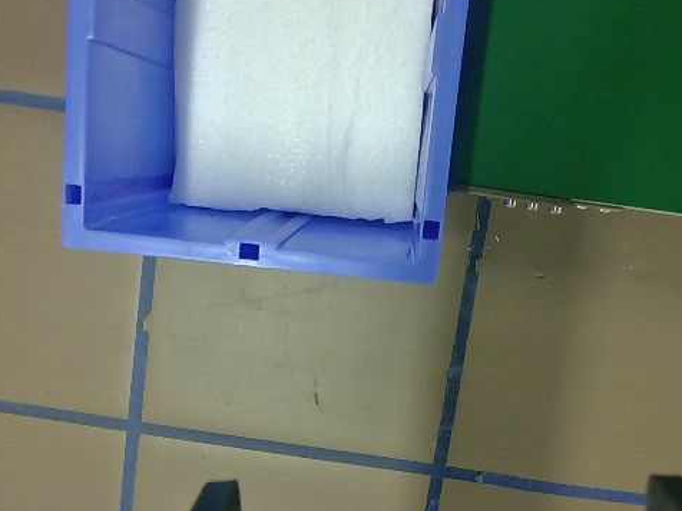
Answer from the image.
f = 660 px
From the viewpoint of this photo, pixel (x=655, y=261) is 473 mm away.
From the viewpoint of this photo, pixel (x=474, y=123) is 399 mm away.
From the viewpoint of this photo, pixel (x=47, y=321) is 519 mm away.
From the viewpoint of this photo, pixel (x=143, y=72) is 414 mm away.
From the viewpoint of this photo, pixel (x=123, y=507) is 540 mm away.
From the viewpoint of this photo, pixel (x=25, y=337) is 523 mm away.
